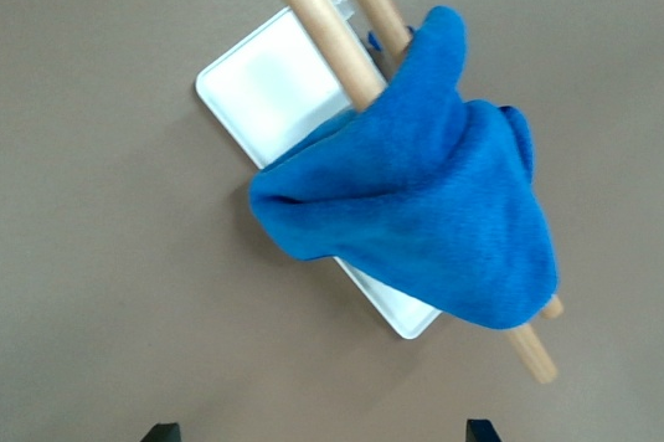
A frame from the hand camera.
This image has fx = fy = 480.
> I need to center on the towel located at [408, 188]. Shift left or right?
Right
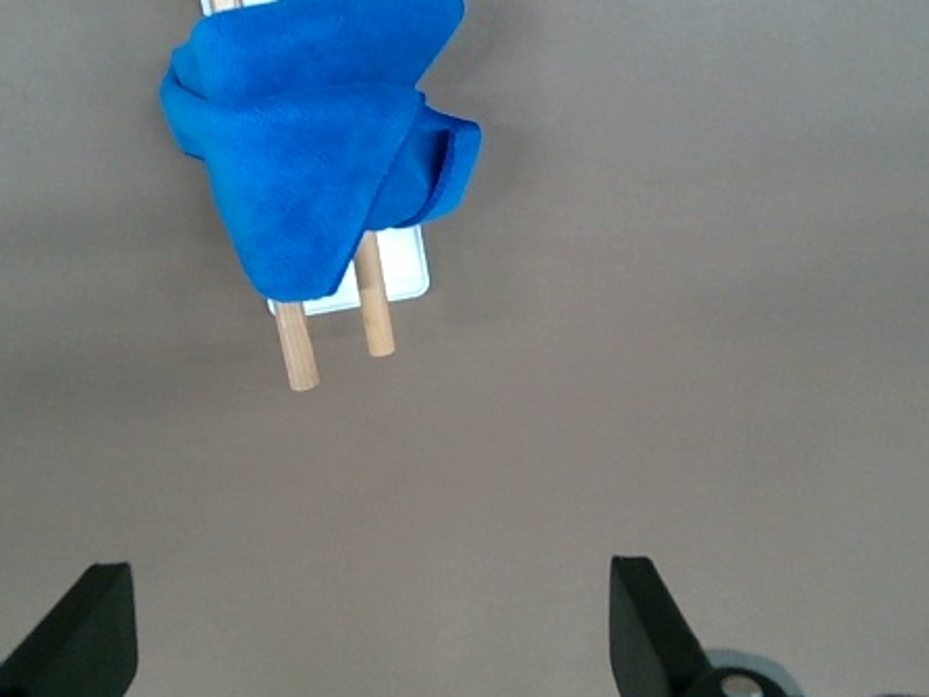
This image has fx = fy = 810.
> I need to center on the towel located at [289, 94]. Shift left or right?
Left
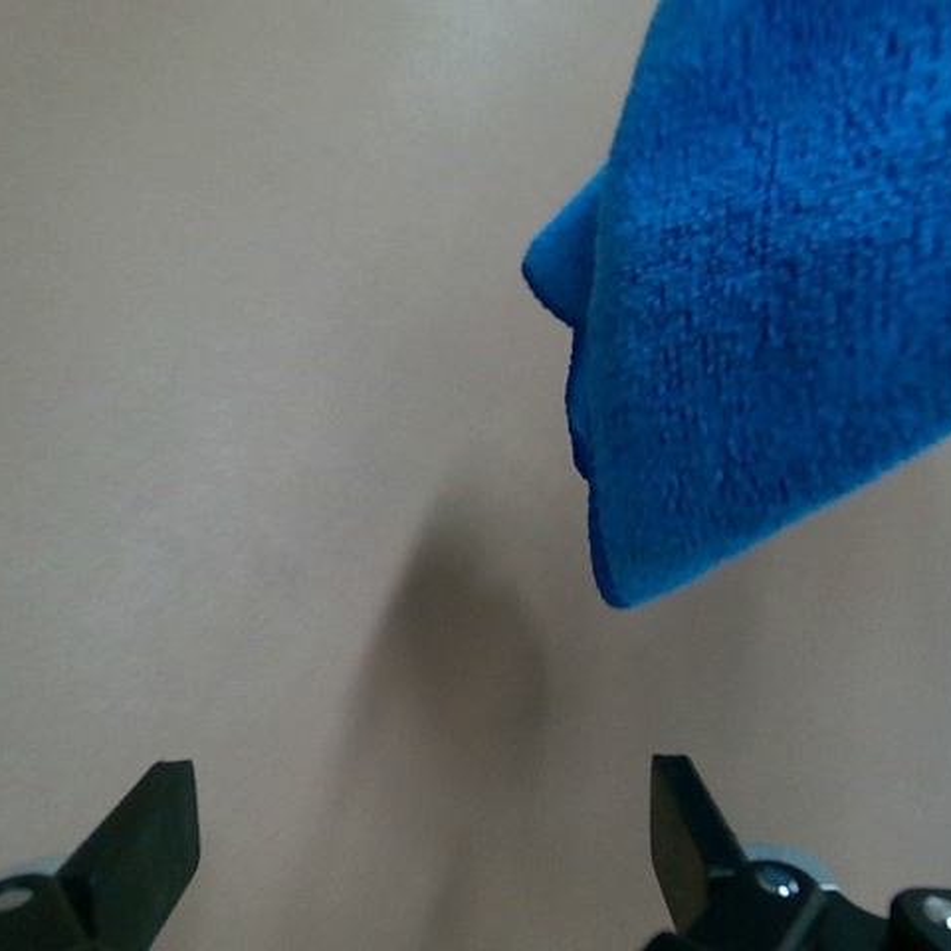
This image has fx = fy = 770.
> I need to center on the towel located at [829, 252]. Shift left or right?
Right
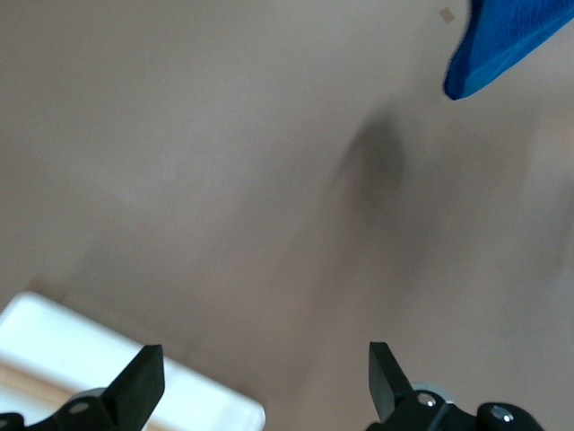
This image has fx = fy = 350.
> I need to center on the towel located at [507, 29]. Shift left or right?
Right
